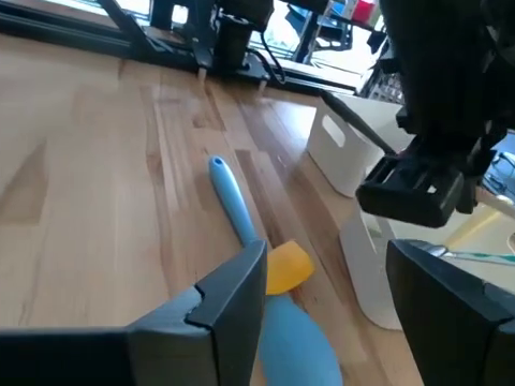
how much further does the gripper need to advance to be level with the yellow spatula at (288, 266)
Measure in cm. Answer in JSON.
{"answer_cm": 15.4}
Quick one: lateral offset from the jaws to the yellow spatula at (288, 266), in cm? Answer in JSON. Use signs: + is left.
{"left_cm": 2.1}
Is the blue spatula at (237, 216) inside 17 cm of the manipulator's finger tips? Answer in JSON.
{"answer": false}
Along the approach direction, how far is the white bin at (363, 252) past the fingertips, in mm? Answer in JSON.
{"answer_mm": 177}
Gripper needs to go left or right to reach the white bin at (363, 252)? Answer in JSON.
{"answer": "right"}
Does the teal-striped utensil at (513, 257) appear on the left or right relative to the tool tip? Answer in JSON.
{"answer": "right"}
